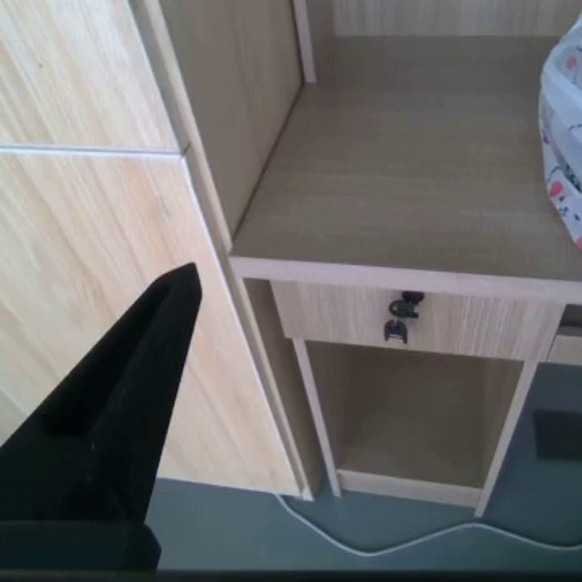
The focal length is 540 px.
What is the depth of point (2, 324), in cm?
61.7
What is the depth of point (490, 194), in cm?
48.8
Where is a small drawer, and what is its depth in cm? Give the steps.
Location: (466, 325)
Edge pixels: (278, 310), (553, 332)
Span in the image = √((553 − 278)² + (332 − 310)²) = 276 px
Actual span ≈ 25.6 cm
Distance from the camera = focal length × actual span ÷ span in the image = 540 × 25.6 ÷ 276 = 50.1 cm
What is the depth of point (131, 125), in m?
0.364
